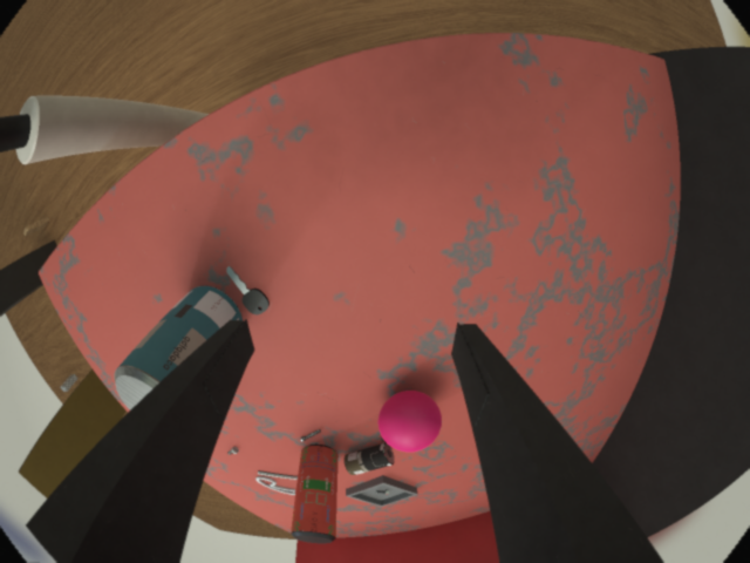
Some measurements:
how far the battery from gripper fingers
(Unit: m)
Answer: 0.286m.
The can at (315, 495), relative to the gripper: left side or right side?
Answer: Left.
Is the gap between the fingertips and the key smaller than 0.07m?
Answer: Nope.
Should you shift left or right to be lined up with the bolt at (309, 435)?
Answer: Left.
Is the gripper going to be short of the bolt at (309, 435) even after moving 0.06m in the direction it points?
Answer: Yep.
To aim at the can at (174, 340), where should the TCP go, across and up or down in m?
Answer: Left 0.125m, then down 0.031m.
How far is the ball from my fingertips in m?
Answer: 0.168m.
